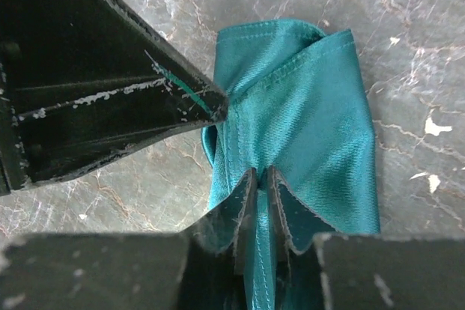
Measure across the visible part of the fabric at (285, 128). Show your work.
Real size: about 8.4 cm
Opposite edges: (202, 133), (371, 123)
Size in the image = sqrt((371 - 202)^2 + (133 - 123)^2) = 169 px
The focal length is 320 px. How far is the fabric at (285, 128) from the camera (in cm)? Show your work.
Distance = focal length * real size / size in the image = 320 * 8.4 / 169 = 15.9 cm
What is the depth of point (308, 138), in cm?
15.1
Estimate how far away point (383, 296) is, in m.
0.03
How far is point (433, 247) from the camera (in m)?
0.03
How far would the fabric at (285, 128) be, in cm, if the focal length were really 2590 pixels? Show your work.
Distance = focal length * real size / size in the image = 2590 * 8.4 / 169 = 128.7 cm
